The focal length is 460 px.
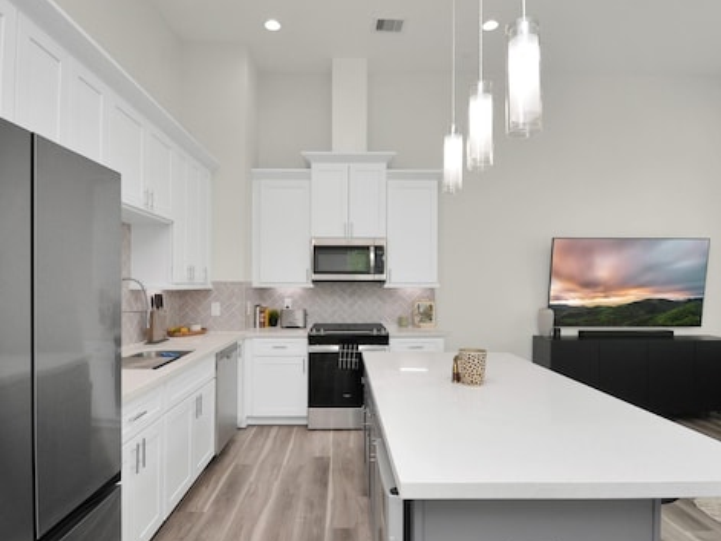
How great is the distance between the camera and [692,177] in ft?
17.4

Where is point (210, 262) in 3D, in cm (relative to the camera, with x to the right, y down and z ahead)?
(-147, -7, 449)

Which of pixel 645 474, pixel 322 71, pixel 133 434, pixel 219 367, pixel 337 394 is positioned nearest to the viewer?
pixel 645 474

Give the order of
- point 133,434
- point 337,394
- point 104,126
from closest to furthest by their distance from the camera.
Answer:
point 133,434, point 104,126, point 337,394

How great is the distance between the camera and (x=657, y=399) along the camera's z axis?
4.71 meters

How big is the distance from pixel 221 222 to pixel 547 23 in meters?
3.56

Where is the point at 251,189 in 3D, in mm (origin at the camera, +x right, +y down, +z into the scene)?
(-1129, -836, 4788)

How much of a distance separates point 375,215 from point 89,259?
348cm

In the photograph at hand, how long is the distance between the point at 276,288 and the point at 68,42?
324 centimetres

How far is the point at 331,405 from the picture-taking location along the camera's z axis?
14.2 feet

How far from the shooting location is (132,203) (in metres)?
2.82

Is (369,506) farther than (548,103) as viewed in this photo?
No

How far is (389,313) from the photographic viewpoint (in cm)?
503

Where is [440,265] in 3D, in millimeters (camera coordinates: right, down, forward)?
(888, -45, 5145)

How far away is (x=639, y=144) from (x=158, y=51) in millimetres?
5102

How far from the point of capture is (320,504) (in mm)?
2803

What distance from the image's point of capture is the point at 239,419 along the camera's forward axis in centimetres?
430

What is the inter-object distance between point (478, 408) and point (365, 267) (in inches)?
120

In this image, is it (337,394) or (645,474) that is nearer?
(645,474)

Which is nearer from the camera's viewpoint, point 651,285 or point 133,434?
point 133,434

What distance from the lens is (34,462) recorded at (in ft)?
3.69

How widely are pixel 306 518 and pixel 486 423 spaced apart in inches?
65.5

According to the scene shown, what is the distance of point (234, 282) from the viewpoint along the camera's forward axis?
15.0 ft
